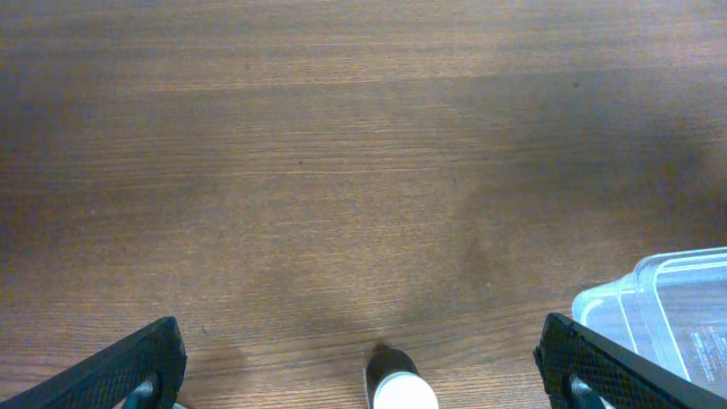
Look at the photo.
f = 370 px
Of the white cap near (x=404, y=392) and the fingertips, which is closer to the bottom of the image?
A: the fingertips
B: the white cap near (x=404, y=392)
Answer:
B: the white cap near (x=404, y=392)
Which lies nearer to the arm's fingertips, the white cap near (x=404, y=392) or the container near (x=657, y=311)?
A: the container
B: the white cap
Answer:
B: the white cap
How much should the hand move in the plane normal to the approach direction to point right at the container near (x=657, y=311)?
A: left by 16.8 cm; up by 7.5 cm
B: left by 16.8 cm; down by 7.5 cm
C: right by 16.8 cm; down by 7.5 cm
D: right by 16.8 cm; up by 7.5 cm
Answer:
C: right by 16.8 cm; down by 7.5 cm
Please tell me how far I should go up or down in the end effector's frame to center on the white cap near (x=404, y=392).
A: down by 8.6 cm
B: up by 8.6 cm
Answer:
A: down by 8.6 cm
